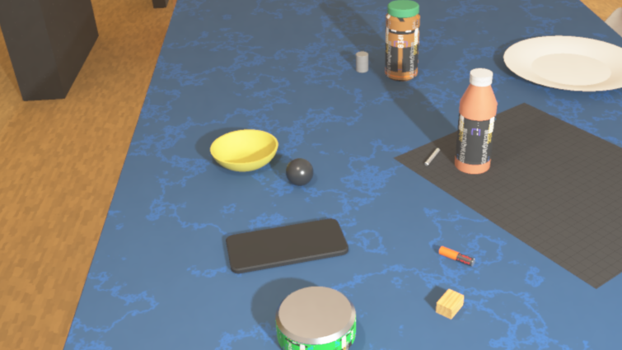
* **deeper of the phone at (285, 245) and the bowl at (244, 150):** The bowl.
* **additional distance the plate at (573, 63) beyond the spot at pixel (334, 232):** 0.40 meters.
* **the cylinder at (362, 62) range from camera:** 1.29 meters.
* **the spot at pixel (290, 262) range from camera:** 0.84 meters.
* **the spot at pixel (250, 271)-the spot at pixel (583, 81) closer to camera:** The spot at pixel (250, 271).
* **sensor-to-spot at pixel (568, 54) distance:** 1.32 meters.
